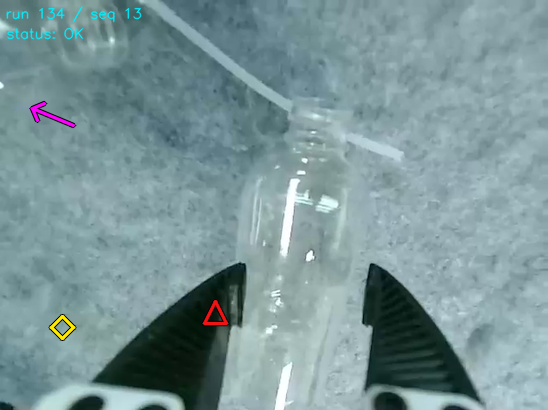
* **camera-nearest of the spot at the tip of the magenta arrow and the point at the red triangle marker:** point at the red triangle marker
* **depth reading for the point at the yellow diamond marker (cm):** 18.2
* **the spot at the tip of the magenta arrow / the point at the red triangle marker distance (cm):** 10.2
